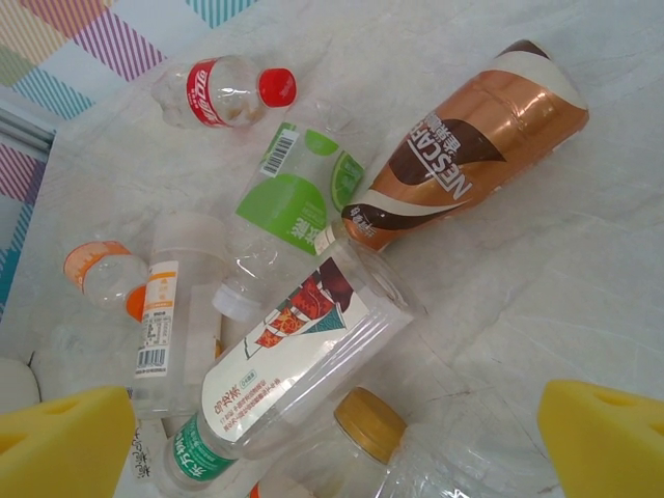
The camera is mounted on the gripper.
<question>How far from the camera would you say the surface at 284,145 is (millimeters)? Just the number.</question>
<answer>273</answer>
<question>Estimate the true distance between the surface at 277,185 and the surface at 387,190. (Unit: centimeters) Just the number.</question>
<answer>7.5</answer>
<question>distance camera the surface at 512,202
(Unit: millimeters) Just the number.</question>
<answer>239</answer>
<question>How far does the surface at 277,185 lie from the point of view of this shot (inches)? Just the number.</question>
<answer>10.4</answer>
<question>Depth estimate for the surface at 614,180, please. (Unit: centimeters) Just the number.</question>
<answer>21.4</answer>
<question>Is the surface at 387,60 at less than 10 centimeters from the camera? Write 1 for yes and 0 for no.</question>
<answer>0</answer>
